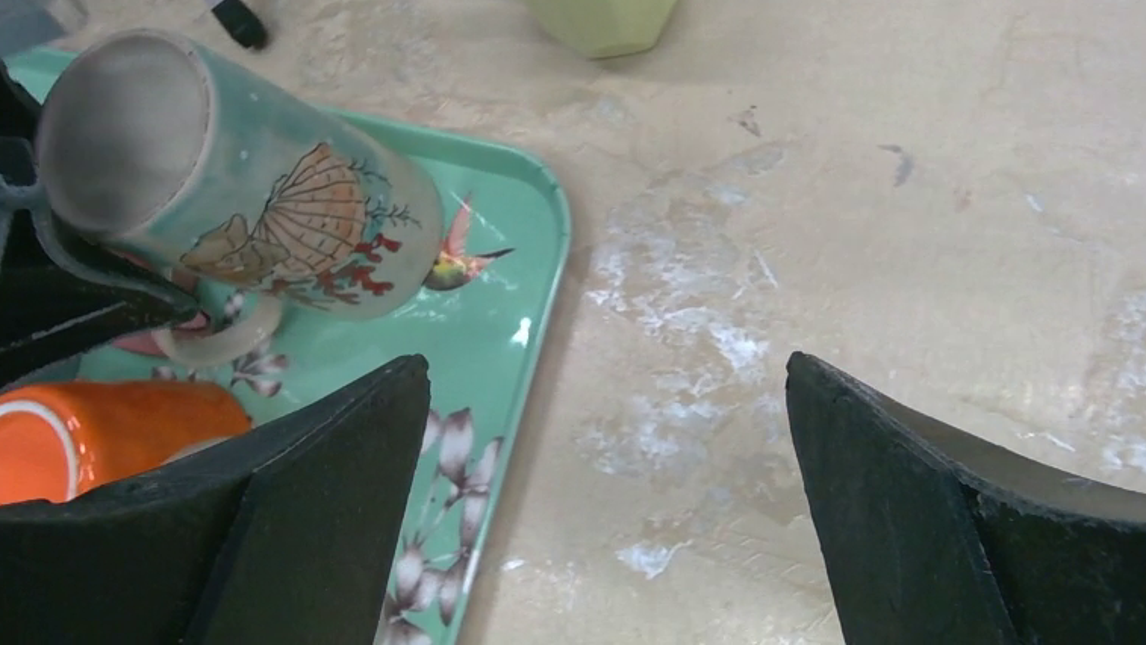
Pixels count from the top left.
Prompt: How broad is the shell-patterned mug? Round it.
Response: 7 cm

Prompt: What's the distance to the floral tray from the camera position? Round it.
Response: 32 cm

Prompt: What's the camera's distance to the shell-patterned mug? Round it.
Response: 24 cm

